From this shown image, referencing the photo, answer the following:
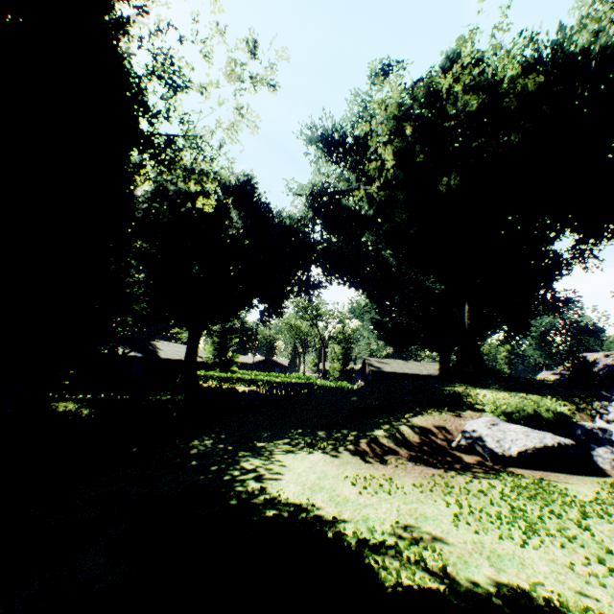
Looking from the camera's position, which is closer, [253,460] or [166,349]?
[253,460]

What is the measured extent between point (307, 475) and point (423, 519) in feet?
10.9

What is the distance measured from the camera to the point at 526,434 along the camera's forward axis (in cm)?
1156

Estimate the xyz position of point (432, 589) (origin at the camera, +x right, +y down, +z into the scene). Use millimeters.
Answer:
(1611, 3635, 3949)

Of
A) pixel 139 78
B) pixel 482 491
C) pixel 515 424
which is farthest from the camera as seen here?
pixel 515 424

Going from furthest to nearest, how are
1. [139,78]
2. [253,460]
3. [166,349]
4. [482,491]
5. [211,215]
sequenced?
[166,349] > [211,215] > [139,78] > [253,460] > [482,491]

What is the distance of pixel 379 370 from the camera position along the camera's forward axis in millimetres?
49906

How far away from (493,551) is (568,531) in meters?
2.26

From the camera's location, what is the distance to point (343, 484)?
7.72m

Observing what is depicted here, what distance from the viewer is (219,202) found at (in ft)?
111

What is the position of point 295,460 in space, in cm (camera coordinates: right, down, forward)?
(-38, 490, 984)

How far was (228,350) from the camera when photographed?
69.5 metres

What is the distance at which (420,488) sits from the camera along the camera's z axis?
770 centimetres

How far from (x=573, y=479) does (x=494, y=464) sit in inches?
83.7

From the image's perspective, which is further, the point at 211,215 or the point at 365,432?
the point at 211,215

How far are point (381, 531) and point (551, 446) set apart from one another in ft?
30.1

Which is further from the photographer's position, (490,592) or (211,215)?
(211,215)

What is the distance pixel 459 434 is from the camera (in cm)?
1262

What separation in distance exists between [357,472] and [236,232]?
3130 centimetres

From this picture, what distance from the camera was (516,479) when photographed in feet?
29.7

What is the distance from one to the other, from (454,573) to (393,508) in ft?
6.69

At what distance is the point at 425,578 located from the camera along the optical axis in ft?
14.0

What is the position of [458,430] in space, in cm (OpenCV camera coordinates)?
(629, 513, 1278)
